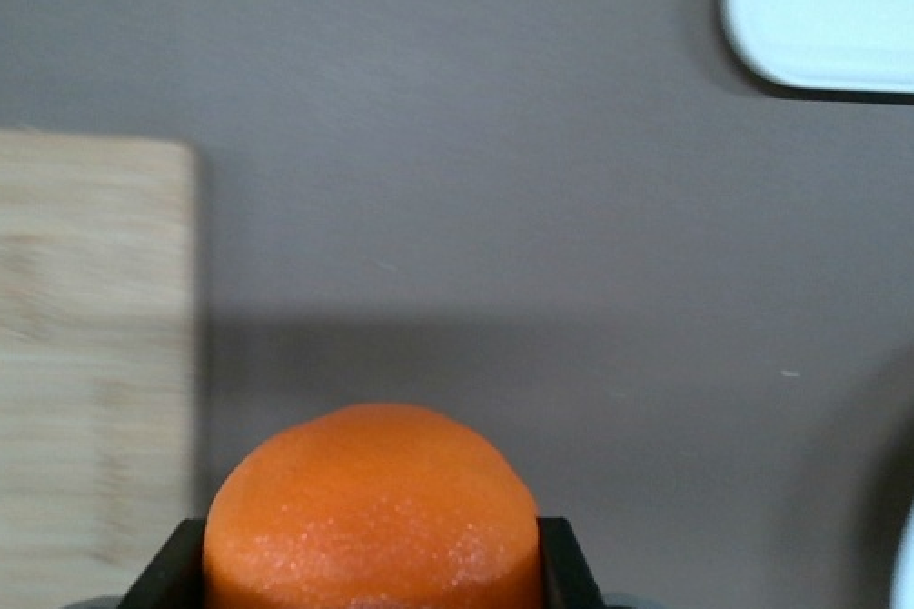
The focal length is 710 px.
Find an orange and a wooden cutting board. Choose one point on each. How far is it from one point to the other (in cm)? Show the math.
Orange: pixel (373, 568), depth ≈ 12.7 cm
Wooden cutting board: pixel (15, 264), depth ≈ 23.7 cm
Difference across the image ≈ 14.1 cm
Depth difference = 23.7 - 12.7 = 11.0 cm
Total distance = √(difference across the image² + depth difference²) = √(14.1² + 11.0²) = 17.9 cm
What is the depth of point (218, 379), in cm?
26.2
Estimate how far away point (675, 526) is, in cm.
29.2
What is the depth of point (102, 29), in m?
0.245
